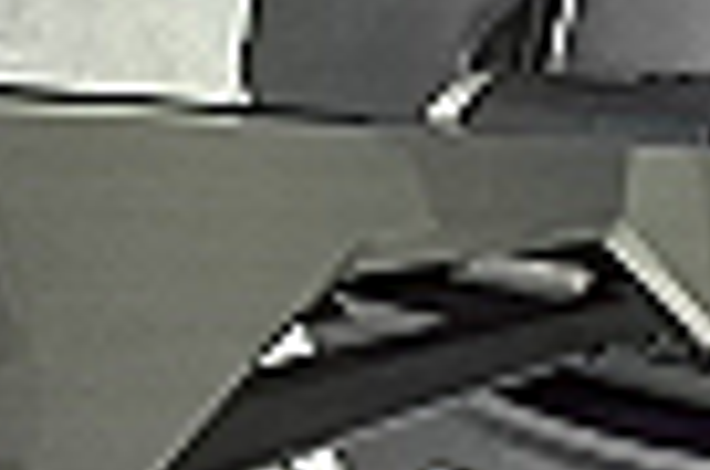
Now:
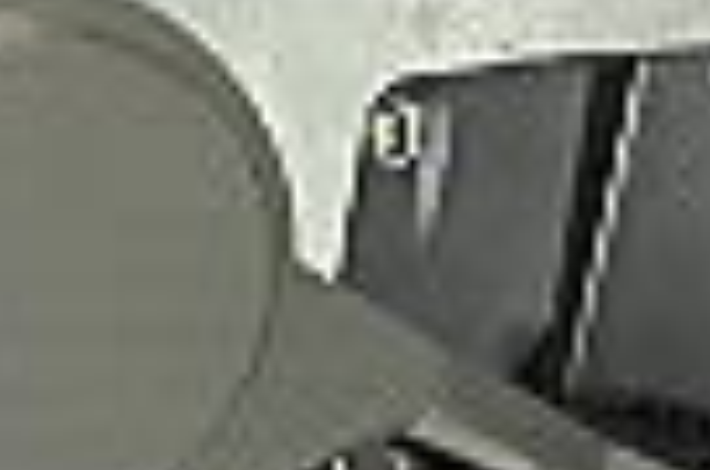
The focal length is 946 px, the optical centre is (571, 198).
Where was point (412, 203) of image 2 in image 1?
out of view
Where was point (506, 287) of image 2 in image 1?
out of view
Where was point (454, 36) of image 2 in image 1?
out of view
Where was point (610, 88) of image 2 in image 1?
out of view
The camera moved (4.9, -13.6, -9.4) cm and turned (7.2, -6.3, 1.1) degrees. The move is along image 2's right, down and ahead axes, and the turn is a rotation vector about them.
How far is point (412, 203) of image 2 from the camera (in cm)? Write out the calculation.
Match in image 1: out of view, so can't triangulate
Depth: about 72.5 cm
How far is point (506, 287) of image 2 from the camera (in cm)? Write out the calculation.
Match in image 1: out of view, so can't triangulate
Depth: about 65.7 cm
